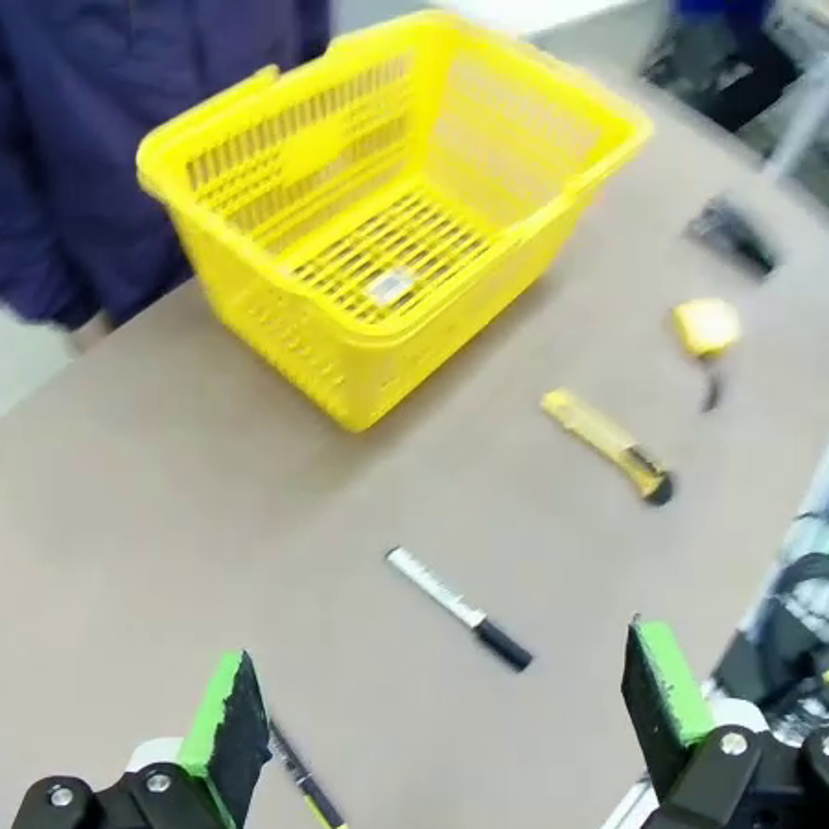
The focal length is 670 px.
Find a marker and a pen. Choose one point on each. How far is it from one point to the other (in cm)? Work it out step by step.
Marker: pixel (459, 610), depth ≈ 49.5 cm
Pen: pixel (314, 787), depth ≈ 42.0 cm
Gap in the image plane ≈ 15.4 cm
Depth gap = 49.5 - 42.0 = 7.5 cm
Total distance = sqrt(gap in the image plane^2 + depth gap^2) = sqrt(15.4^2 + 7.5^2) = 17.1 cm
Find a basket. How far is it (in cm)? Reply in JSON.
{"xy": [391, 205], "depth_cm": 68.3}
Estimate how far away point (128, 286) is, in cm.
67.9
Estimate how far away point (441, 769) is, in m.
0.44
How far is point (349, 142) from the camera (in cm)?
59.3
